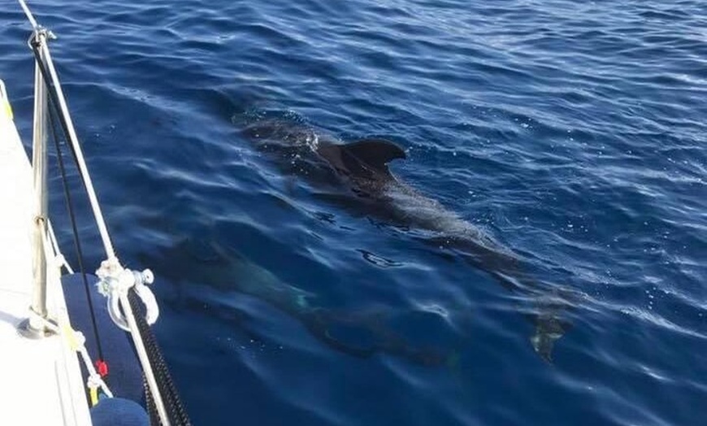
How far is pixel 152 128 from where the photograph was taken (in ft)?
34.4

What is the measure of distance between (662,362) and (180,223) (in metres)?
4.44

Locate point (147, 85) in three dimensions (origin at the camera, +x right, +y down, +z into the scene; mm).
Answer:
(-2654, -1639, 11797)

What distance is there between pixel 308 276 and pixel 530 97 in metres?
6.02

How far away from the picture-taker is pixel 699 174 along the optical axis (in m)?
10.6

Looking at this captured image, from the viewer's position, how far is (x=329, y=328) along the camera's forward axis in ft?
24.2

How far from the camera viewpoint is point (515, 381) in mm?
6988

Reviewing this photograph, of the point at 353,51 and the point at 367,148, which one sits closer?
the point at 367,148

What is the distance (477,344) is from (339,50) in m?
7.83

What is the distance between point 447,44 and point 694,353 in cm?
875

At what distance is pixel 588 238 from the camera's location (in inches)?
362

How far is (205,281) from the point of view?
7703mm

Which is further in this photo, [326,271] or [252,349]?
[326,271]

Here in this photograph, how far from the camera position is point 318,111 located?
38.4ft

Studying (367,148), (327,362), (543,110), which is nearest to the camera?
(327,362)

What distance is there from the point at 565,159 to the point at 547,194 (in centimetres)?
105

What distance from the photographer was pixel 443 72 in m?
13.7

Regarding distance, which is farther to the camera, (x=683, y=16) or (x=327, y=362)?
(x=683, y=16)

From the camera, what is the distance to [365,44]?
579 inches

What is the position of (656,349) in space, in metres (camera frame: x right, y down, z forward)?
(2.50, 1.12, 7.55)

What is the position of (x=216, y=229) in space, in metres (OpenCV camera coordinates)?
(-1.29, 0.16, 8.60)

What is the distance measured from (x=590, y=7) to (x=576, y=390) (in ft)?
40.6

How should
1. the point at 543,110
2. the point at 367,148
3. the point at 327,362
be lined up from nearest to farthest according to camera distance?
the point at 327,362
the point at 367,148
the point at 543,110
